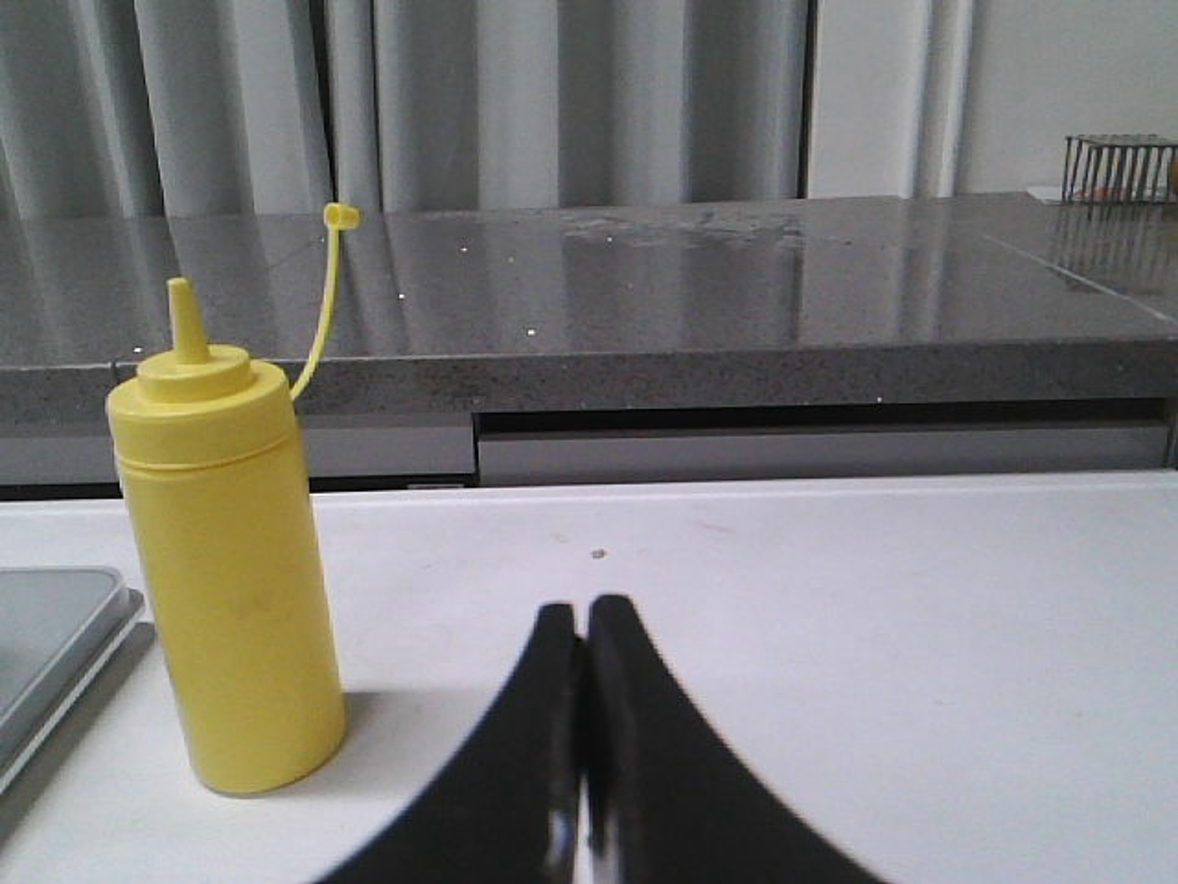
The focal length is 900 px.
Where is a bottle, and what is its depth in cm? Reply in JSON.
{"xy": [203, 422], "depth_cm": 31.4}
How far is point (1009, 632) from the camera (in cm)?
44.6
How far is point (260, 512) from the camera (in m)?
0.336
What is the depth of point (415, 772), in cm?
37.2
